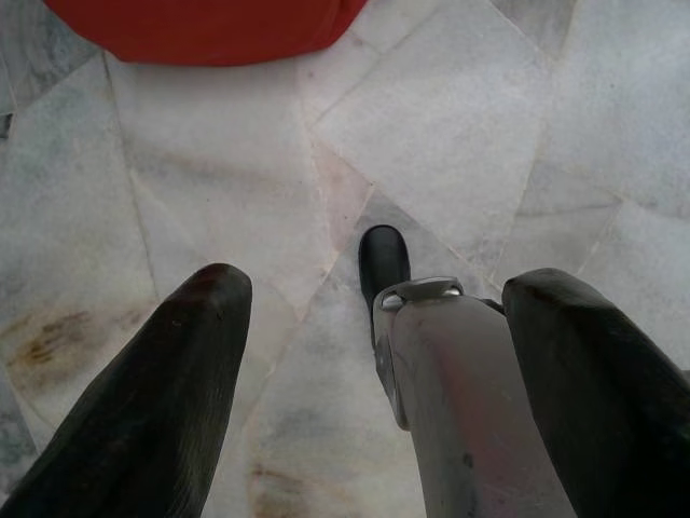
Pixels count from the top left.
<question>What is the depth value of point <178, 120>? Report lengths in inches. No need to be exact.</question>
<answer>25 inches</answer>
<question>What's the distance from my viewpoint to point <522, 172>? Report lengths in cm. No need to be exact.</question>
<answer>62 centimeters</answer>
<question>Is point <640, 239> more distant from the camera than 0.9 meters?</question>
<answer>no</answer>
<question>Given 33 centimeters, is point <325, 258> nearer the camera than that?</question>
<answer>no</answer>
